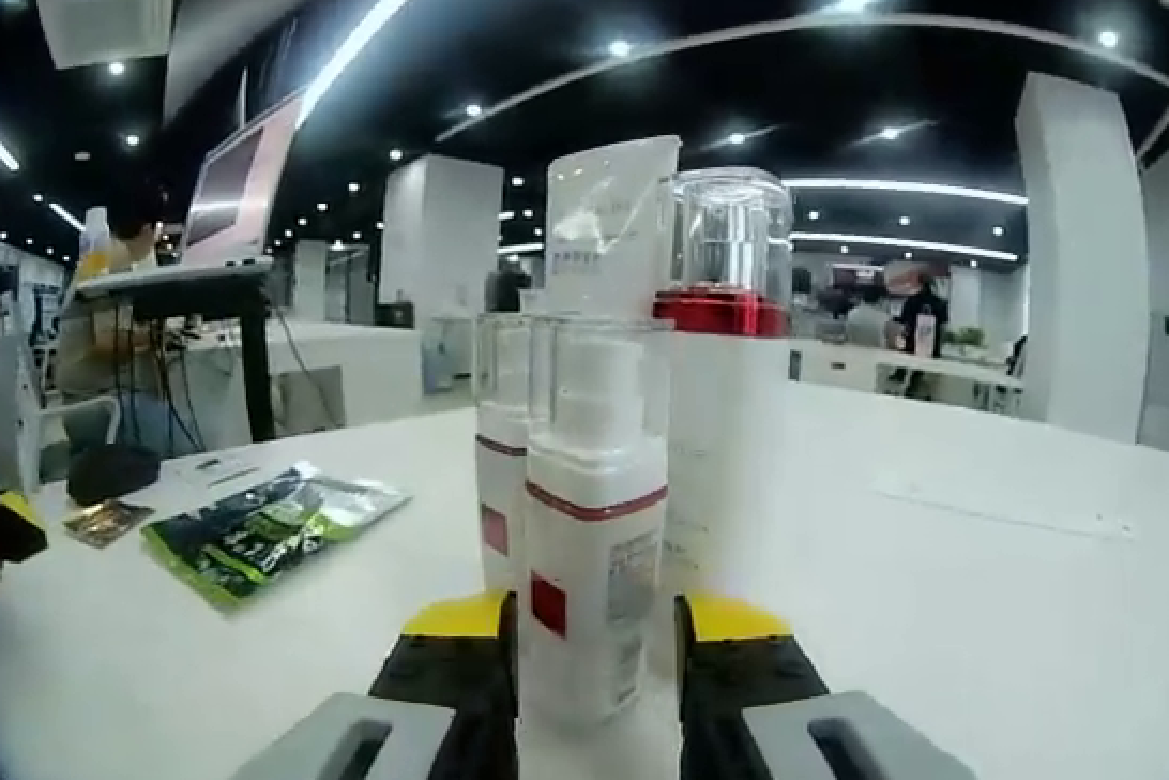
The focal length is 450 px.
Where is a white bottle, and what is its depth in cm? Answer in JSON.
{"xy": [600, 382], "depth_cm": 9.8}
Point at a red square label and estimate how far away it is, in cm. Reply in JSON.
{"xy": [549, 601], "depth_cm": 10.9}
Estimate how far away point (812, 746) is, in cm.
4.8
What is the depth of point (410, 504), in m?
0.287
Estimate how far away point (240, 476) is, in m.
0.274
